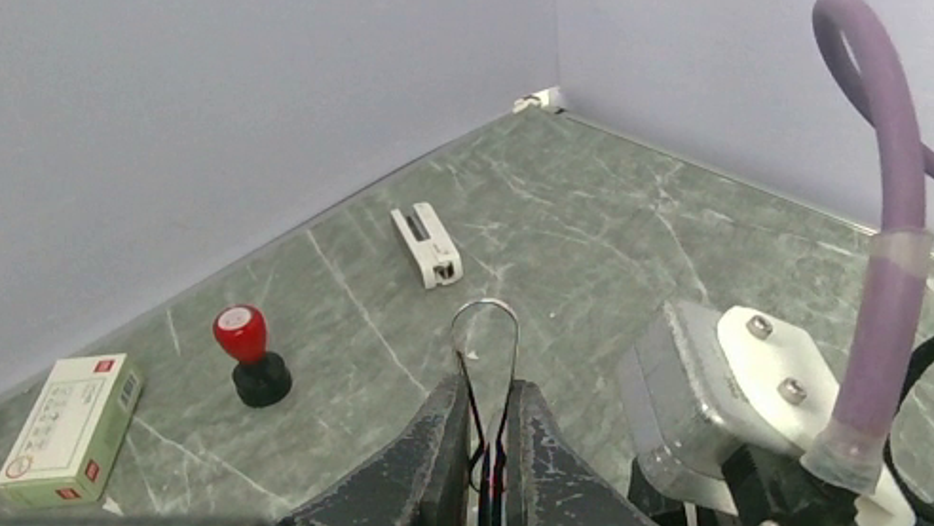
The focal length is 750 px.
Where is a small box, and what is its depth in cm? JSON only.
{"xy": [61, 456], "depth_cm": 49.5}
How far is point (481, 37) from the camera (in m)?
0.82
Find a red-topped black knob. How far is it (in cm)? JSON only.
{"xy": [259, 375], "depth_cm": 55.4}
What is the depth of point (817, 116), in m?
0.72
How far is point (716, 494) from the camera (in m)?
0.16
